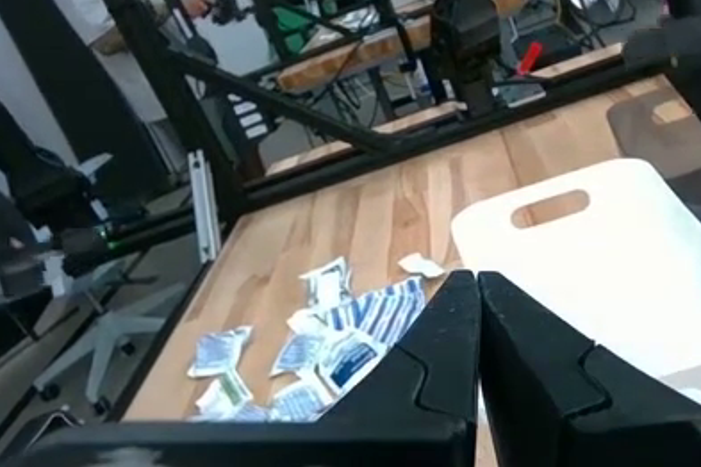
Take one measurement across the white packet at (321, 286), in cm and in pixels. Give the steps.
Physical size ≈ 4.4 cm
Edge pixels: (306, 291), (350, 277)
Apparent size = sqrt((350 - 306)^2 + (291 - 277)^2) = 46 px
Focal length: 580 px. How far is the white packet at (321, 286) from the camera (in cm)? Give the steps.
Depth = focal length * physical size / apparent size = 580 * 4.4 / 46 = 55.5 cm
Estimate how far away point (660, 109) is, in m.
0.492
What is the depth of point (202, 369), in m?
0.494
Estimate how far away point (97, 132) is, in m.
3.614
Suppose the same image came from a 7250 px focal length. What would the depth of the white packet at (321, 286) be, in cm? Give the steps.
Depth = focal length * physical size / apparent size = 7250 * 4.4 / 46 = 693.5 cm
